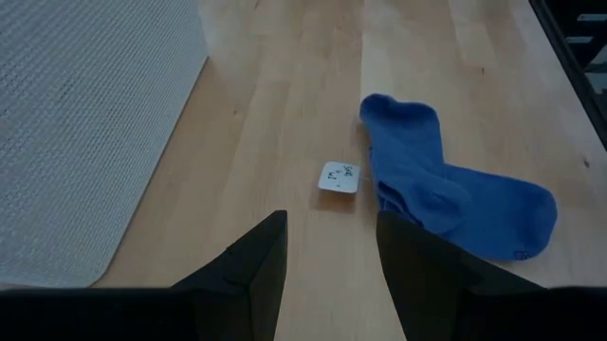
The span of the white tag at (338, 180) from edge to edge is four centimetres.
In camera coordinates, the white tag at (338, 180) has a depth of twenty-nine centimetres.
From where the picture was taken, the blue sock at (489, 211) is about twenty-seven centimetres away.
